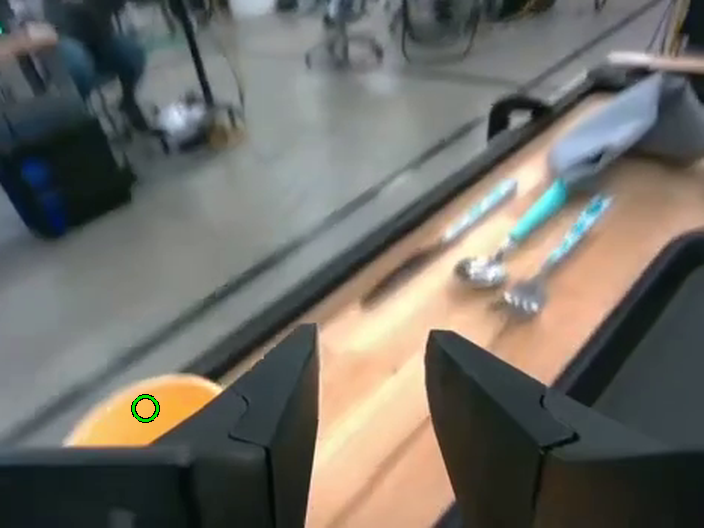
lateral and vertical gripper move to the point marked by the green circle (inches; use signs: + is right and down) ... [-5.2, 5.7]
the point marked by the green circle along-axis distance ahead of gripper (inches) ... 6.7
